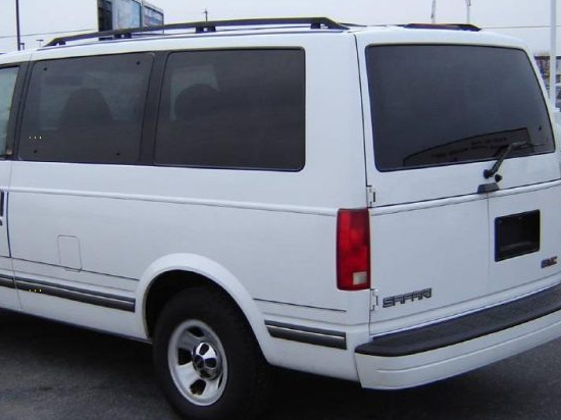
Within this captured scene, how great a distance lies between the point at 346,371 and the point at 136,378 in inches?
78.8

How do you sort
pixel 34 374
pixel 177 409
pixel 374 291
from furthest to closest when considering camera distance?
pixel 34 374, pixel 177 409, pixel 374 291

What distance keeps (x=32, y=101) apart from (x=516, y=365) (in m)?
3.51

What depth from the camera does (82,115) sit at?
5389 mm

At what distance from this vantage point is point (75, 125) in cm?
540

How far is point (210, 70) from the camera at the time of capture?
4810mm

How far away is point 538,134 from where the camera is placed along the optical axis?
5.26 meters

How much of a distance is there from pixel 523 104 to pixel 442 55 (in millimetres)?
741

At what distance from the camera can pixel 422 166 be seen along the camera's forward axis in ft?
14.4

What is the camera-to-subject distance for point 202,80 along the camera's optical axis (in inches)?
191

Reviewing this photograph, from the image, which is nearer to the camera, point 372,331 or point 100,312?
point 372,331

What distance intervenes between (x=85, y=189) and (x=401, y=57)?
1964 mm

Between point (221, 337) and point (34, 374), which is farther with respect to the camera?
point (34, 374)

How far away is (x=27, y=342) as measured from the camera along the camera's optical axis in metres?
6.66

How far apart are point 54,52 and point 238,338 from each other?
235cm

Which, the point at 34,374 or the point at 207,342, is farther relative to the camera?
the point at 34,374

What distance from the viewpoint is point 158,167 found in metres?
4.89

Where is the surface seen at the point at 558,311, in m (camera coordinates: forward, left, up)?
(4.86, -1.46, -0.53)

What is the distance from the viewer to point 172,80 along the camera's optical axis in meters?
4.97

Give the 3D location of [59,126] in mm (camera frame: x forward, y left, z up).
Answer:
(5508, 1343, 506)

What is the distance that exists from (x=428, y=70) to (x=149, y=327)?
205 cm

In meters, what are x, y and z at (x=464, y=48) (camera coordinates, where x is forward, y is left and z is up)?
(4.91, -0.97, 0.85)

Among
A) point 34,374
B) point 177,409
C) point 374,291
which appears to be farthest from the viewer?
point 34,374
